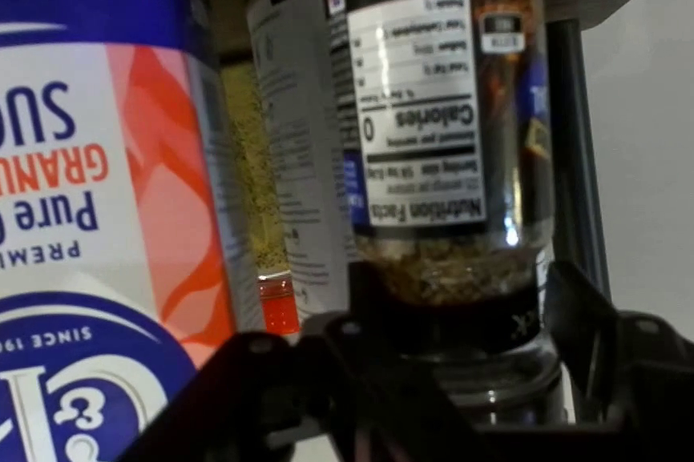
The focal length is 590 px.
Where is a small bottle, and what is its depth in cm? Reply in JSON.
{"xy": [437, 24], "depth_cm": 12.4}
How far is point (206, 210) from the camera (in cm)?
14.2
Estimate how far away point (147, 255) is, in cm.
14.1
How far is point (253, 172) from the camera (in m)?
0.289
